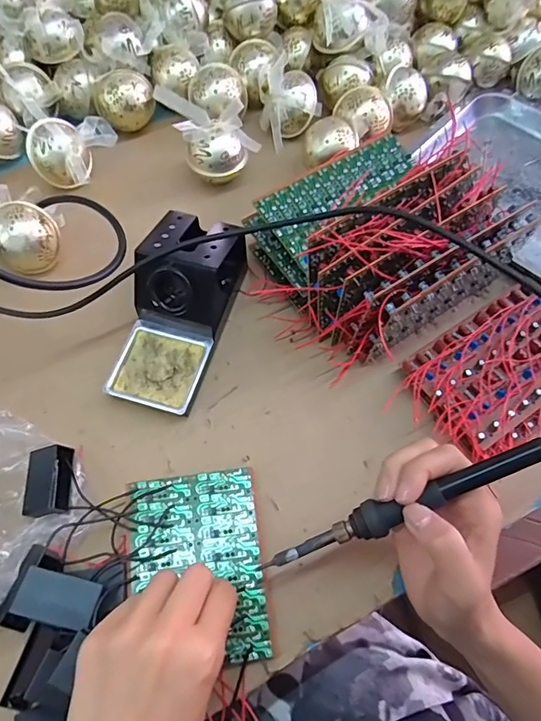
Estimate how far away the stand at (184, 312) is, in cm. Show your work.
Endpoints: (198, 218), (125, 401)
Real size: about 16.1 cm
Size in the image = sqrt((198 - 125)^2 + (401 - 218)^2) = 197 px
Focal length: about 480 px
Distance = focal length * real size / size in the image = 480 * 16.1 / 197 = 39.2 cm
